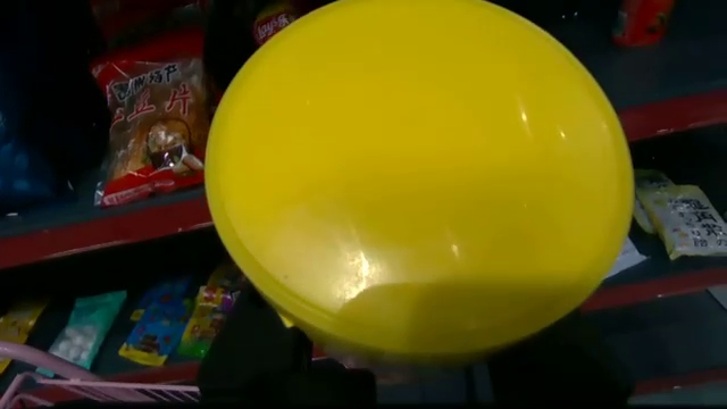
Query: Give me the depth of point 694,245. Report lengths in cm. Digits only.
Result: 72.1
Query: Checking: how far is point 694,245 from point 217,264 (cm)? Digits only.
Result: 104.9
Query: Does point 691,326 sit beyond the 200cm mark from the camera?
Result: no
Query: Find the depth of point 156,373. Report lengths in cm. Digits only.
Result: 76.3
